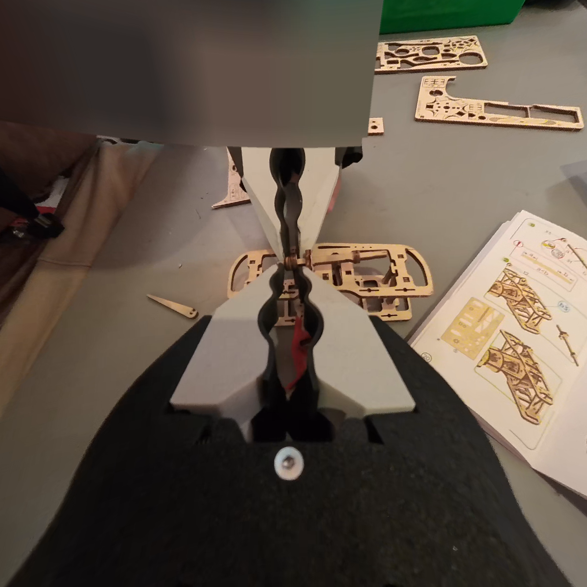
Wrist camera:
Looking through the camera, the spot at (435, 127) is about 0.287 meters away.
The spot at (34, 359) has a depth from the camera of 0.220 meters.
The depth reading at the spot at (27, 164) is 0.258 meters.
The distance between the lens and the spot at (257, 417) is 0.167 meters.
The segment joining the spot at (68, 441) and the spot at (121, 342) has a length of 0.072 meters.
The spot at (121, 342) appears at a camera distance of 0.203 meters.
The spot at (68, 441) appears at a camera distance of 0.172 meters.
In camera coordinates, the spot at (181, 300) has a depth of 0.216 meters.
